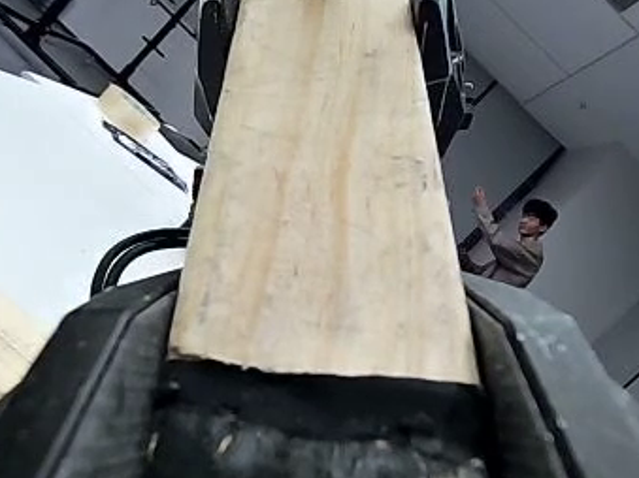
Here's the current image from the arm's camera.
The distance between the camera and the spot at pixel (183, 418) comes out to 7.4 centimeters.
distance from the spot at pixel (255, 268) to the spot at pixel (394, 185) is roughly 2.8 centimeters
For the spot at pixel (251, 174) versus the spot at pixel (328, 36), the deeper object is the spot at pixel (328, 36).
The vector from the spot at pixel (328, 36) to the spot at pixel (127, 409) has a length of 8.8 centimeters.
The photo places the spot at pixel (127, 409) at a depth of 6.9 centimeters.
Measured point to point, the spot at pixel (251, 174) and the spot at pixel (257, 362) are 3.6 centimeters apart.
